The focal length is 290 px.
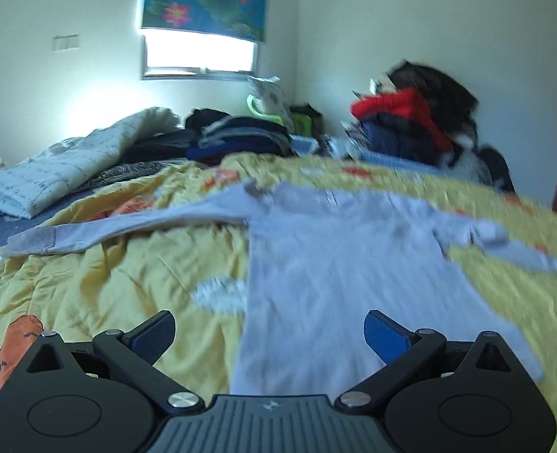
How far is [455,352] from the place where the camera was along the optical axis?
0.080 m

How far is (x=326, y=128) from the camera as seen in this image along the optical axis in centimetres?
279.2

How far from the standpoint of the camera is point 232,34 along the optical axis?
7.034 ft

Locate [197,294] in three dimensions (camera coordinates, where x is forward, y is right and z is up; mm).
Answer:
(294, -85, -71)

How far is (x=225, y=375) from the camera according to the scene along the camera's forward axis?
205 mm

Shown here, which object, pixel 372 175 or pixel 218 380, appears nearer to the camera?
pixel 218 380

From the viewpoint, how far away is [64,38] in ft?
3.976

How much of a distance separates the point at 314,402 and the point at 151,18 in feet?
7.825

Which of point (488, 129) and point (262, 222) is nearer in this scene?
point (262, 222)

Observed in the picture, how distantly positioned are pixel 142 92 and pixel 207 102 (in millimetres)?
583

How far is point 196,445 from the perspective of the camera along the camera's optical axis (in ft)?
0.138

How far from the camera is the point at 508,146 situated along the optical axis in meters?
1.687

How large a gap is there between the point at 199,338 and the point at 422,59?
259.7cm

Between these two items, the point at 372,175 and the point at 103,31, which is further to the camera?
the point at 103,31

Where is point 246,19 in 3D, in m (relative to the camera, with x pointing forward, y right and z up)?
(2.171, -0.272, 1.879)

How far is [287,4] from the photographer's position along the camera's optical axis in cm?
239.5

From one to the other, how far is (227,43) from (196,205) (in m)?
2.338
